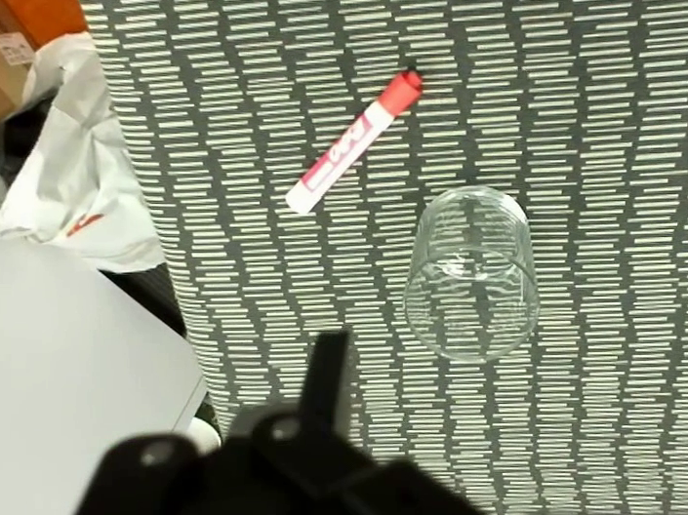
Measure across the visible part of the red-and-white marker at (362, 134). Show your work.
True size: about 11.8 cm
Edges: (294, 209), (418, 75)
Apparent size = sqrt((418 - 294)^2 + (209 - 75)^2) = 183 px
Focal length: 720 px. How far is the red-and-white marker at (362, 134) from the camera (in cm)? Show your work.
Depth = focal length * true size / apparent size = 720 * 11.8 / 183 = 46.4 cm
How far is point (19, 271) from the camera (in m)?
1.024
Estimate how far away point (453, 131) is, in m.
0.460
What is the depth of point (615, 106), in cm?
44.3
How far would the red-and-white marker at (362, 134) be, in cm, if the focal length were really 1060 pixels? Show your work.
Depth = focal length * true size / apparent size = 1060 * 11.8 / 183 = 68.3 cm
